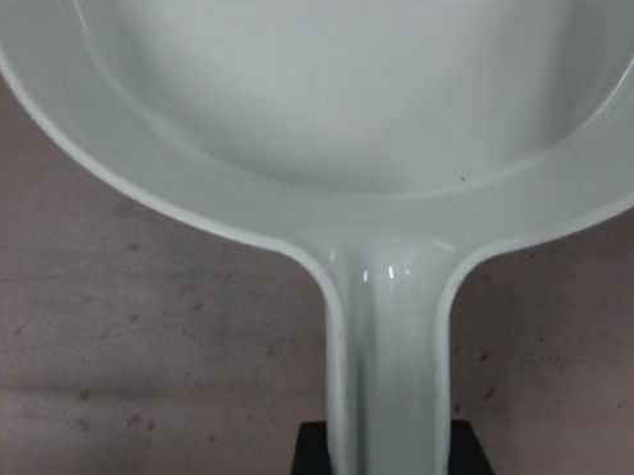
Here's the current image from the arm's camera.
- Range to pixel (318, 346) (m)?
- 0.218 metres.
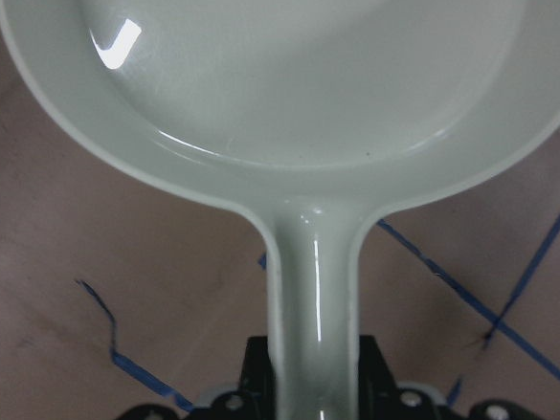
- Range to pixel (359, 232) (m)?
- 0.148 metres.
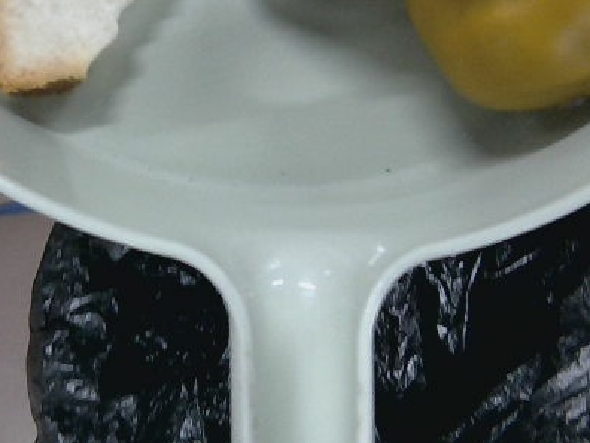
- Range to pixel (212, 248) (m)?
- 0.148 metres.
